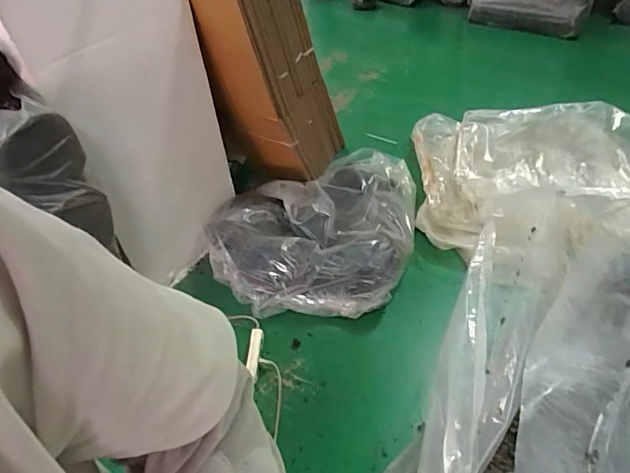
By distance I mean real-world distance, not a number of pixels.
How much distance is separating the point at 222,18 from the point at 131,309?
4.101 feet

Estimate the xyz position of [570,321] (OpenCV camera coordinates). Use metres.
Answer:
(0.374, 0.125, 0.654)

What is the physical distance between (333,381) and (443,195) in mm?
807

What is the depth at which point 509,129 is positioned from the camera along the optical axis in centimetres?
186.5

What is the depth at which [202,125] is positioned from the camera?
5.248 ft

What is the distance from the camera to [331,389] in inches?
50.30

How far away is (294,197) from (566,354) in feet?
3.62

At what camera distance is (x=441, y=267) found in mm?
1541

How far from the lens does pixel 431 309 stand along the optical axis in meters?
1.41

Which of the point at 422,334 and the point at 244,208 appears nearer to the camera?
the point at 422,334

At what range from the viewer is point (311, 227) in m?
1.48

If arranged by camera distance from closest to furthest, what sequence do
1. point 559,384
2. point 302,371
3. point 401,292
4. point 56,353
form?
point 56,353 < point 559,384 < point 302,371 < point 401,292

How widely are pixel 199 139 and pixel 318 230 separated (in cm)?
57.1

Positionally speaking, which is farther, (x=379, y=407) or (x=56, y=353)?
(x=379, y=407)

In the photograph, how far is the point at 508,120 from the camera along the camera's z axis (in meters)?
1.87

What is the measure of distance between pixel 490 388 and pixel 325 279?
0.77 m

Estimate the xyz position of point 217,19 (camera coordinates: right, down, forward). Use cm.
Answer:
(-28.2, -62.7, 128.9)

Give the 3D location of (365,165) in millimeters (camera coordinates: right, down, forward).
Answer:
(201, -286, 1784)

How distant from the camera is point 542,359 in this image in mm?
611

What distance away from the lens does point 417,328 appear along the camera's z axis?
4.484 feet

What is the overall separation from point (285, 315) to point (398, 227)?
50.7 centimetres

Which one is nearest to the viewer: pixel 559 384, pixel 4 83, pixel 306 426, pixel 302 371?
pixel 559 384

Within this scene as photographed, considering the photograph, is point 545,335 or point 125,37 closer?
point 545,335
